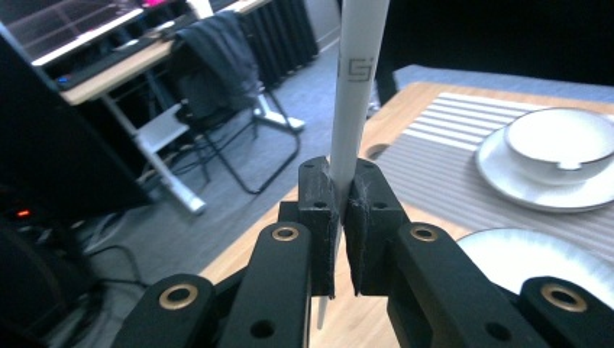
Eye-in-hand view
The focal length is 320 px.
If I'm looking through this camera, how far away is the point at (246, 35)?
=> 130.0cm.
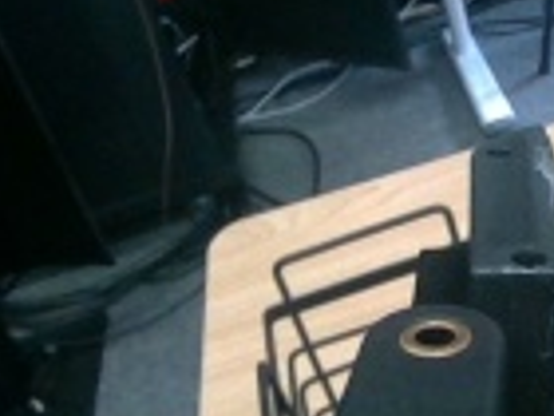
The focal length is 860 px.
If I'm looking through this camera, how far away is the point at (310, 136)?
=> 198.8cm.
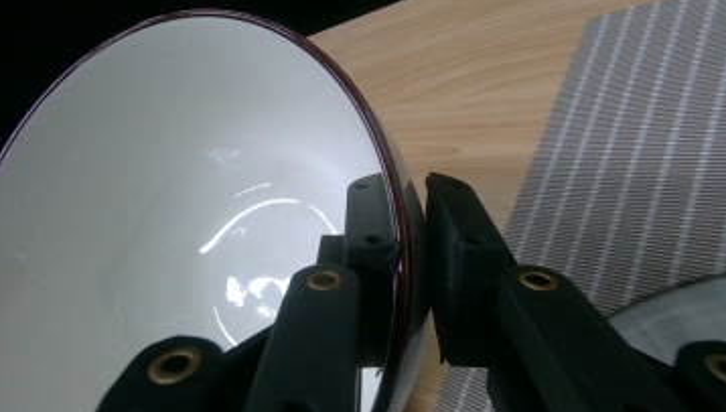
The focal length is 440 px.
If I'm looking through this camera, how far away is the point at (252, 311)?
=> 17.9cm.
